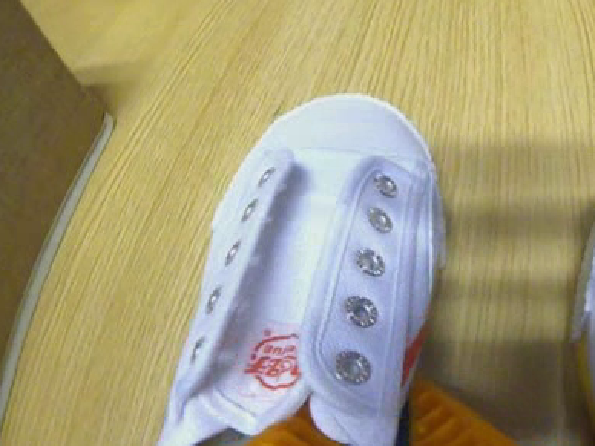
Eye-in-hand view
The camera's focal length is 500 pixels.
Query: How far back from the lens is the wooden table near (545, 66)?
[1] 22 cm [2] 12 cm [3] 43 cm
Result: [1] 22 cm
Query: How far back from the lens is the spot at (588, 301)?
[1] 8 cm [2] 5 cm [3] 14 cm [4] 24 cm
Result: [3] 14 cm
Query: How far back from the lens is the spot at (304, 417)?
[1] 12 cm [2] 25 cm
Result: [1] 12 cm
Query: How far back from the lens is the spot at (60, 161)?
[1] 17 cm [2] 11 cm [3] 7 cm [4] 27 cm
Result: [4] 27 cm
Query: How far back from the lens is the spot at (132, 170)?
[1] 27 cm [2] 46 cm
Result: [1] 27 cm
Query: How far back from the lens is the spot at (428, 428)?
[1] 5 cm [2] 11 cm
Result: [2] 11 cm
